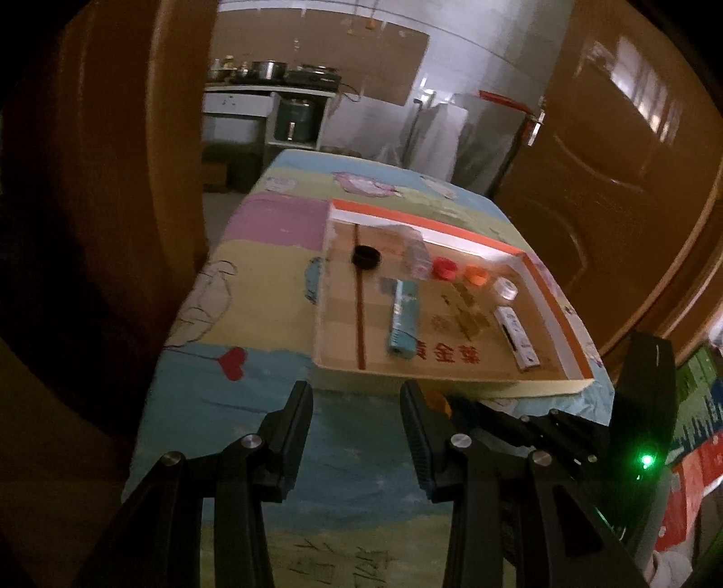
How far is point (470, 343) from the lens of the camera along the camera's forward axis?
0.811 ft

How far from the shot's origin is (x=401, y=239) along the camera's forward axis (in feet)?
1.106

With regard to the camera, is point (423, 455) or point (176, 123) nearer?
point (423, 455)

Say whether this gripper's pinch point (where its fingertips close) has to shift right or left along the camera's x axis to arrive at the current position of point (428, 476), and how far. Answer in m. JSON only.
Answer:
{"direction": "right", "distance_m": 0.021}

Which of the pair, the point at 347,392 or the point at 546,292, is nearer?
the point at 347,392

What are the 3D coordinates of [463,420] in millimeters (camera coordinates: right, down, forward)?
(76, 75, 182)

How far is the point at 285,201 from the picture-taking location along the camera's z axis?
34.1 centimetres

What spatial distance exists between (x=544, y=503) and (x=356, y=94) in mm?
2121

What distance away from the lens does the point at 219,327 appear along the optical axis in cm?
19.2

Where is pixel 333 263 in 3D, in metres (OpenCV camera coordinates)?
(-0.025, -0.052, 0.271)

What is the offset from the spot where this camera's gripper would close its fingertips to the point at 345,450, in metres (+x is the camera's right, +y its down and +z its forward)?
(-0.008, 0.049, 0.030)

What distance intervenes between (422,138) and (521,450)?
1548mm

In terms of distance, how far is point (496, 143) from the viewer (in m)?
1.102

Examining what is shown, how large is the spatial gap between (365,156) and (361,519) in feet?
6.982

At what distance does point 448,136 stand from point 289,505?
1.536m

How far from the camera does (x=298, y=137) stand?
4.560 feet

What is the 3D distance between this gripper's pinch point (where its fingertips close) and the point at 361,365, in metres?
0.075

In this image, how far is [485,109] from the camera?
3.887 ft

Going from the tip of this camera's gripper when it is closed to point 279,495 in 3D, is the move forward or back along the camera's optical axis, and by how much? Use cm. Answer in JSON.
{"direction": "back", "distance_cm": 6.5}

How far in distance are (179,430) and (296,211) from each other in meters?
0.282

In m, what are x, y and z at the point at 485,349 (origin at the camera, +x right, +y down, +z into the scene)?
(0.121, 0.032, 0.247)

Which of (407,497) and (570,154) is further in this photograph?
(570,154)

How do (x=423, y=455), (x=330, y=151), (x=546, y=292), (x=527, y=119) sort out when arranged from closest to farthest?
(x=423, y=455), (x=546, y=292), (x=527, y=119), (x=330, y=151)

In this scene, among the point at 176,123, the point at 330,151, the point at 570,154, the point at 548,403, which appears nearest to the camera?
the point at 176,123

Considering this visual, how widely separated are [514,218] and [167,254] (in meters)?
1.126

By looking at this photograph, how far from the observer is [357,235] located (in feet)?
1.045

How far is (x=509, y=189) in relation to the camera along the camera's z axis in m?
0.961
